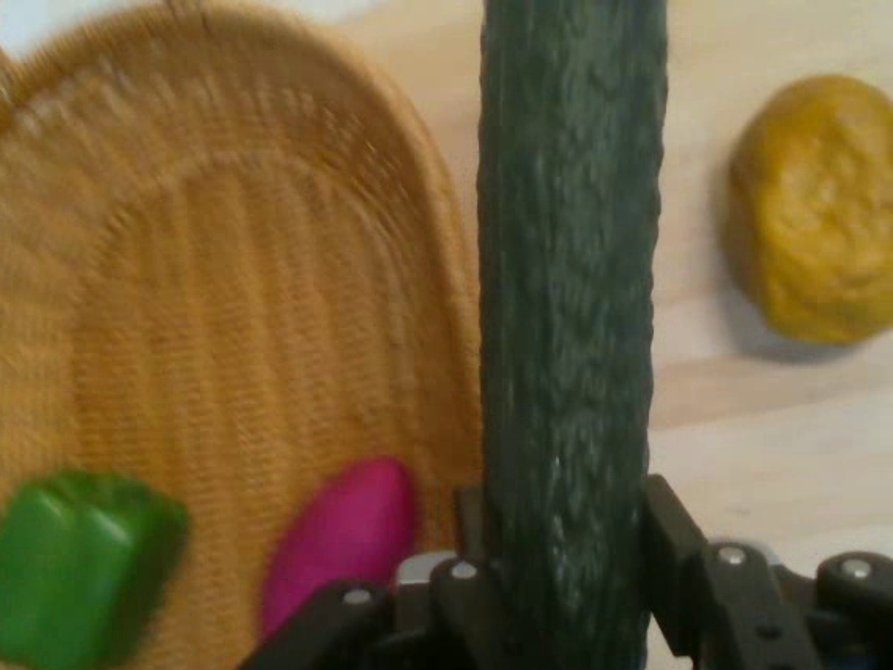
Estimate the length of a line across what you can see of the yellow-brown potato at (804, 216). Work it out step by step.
True size ≈ 9.0 cm
Edges: (804, 78), (804, 341)
Size in pixels = 341 - 78 = 263 px
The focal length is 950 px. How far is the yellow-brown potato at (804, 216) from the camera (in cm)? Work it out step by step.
Depth = focal length * true size / size in pixels = 950 * 9.0 / 263 = 32.5 cm
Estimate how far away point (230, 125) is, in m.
0.418
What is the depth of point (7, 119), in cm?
40.6
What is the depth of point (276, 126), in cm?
41.1
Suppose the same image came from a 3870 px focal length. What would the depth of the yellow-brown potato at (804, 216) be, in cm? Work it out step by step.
Depth = focal length * true size / size in pixels = 3870 * 9.0 / 263 = 132.4 cm
